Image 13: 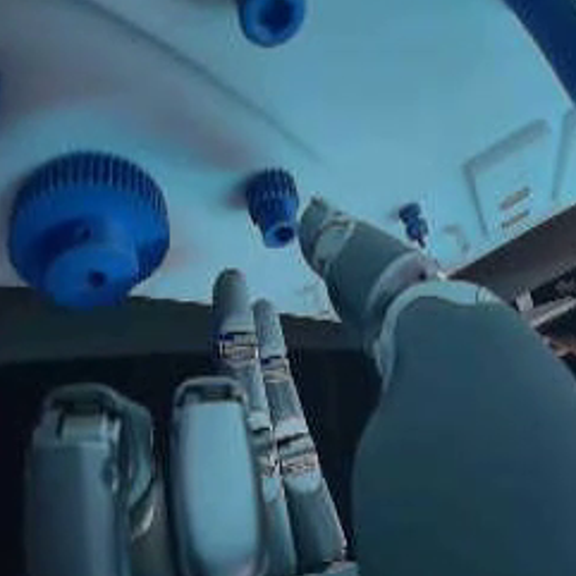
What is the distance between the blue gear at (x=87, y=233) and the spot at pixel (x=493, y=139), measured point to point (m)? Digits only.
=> 0.181
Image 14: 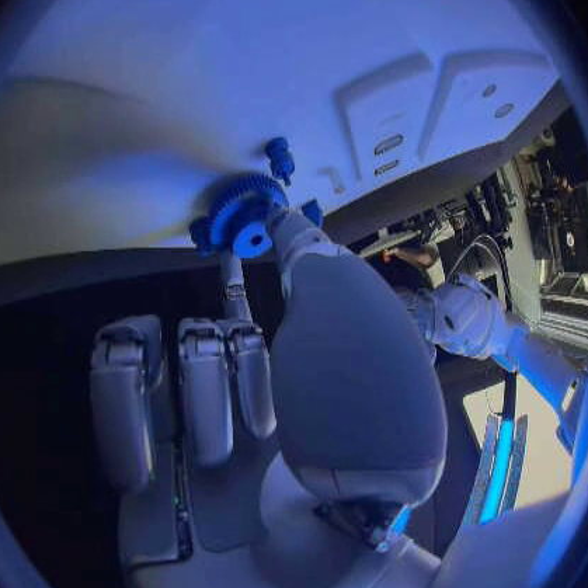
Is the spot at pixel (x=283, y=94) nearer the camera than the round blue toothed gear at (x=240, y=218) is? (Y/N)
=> Y
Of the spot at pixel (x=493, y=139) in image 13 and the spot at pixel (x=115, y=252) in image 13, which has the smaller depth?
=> spot at pixel (x=115, y=252) in image 13
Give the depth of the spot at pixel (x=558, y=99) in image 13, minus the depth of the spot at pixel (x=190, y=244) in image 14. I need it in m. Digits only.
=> -0.044
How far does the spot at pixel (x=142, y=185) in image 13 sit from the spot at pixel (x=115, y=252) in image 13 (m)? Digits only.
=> 0.020
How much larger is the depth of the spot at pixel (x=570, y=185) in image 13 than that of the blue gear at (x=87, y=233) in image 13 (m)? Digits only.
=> 0.088
